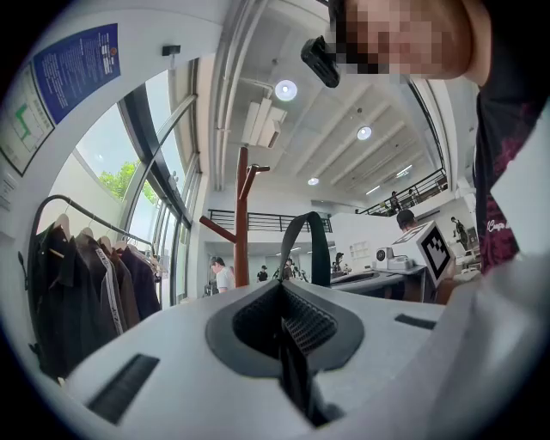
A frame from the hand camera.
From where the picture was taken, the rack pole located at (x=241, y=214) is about 30.8 cm away.
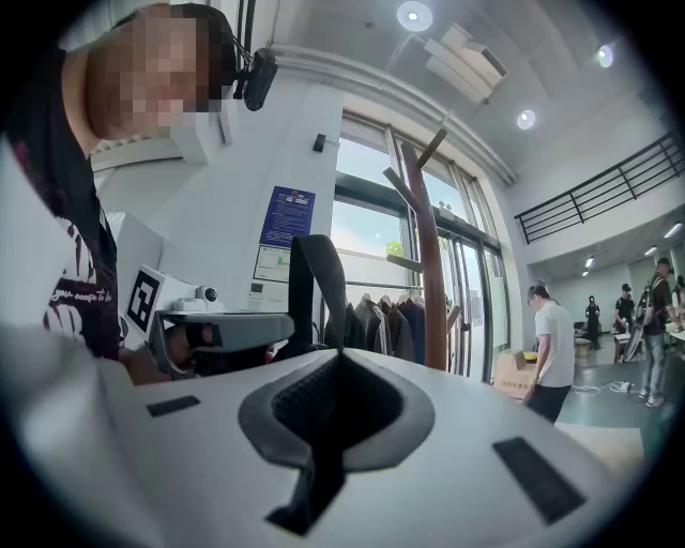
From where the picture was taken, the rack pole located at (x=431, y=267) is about 22.9 cm away.
